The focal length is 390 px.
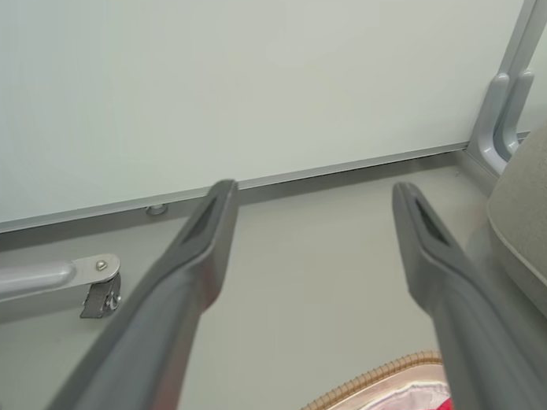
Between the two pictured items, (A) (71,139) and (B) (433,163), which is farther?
(B) (433,163)

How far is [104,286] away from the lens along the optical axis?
560 mm

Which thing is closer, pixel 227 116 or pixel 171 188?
pixel 227 116

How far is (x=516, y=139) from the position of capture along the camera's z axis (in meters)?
0.795

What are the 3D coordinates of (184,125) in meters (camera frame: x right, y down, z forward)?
(-0.132, -0.120, 0.583)

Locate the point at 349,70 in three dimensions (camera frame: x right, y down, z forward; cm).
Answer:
(12.3, -21.7, 59.8)

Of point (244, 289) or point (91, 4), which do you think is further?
point (244, 289)

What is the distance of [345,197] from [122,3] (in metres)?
0.514

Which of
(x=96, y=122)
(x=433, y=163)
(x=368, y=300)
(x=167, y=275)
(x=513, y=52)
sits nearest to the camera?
(x=167, y=275)

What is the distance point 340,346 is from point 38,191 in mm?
494

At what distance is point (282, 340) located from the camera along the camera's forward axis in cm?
56.2

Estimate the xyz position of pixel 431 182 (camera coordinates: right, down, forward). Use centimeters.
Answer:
(34.5, -4.8, 81.1)

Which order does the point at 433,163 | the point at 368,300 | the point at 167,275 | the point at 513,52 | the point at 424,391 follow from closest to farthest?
the point at 167,275 → the point at 424,391 → the point at 368,300 → the point at 513,52 → the point at 433,163

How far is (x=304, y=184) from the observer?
0.807 meters

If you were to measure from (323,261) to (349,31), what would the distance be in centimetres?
37.6

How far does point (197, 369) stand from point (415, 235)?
0.510 metres

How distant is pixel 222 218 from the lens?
9.3 centimetres

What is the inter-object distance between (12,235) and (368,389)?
0.641 meters

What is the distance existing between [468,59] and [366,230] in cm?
36.5

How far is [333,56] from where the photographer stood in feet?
1.883

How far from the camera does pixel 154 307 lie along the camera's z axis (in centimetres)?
7.2

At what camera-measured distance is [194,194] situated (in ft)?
2.223

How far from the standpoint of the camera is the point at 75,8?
440mm
